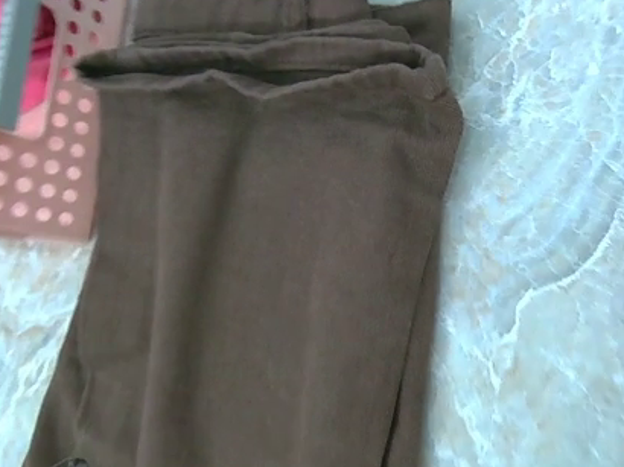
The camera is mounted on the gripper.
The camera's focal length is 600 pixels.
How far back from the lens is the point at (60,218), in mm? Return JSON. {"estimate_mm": 391}
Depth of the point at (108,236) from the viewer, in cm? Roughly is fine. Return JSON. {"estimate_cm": 36}
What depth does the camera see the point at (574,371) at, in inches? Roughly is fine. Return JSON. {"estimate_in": 9}
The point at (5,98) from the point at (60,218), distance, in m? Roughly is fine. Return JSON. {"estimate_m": 0.08}
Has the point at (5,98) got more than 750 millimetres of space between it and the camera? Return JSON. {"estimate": false}
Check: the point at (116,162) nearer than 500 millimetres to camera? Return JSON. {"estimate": true}
